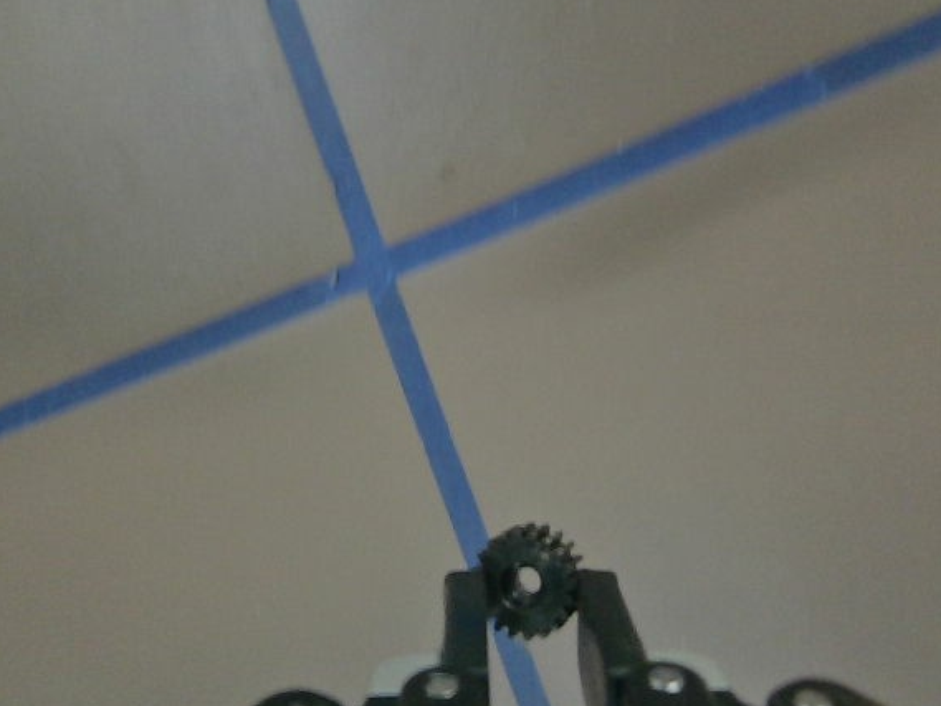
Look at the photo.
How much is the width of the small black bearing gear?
Around 1.8 cm.
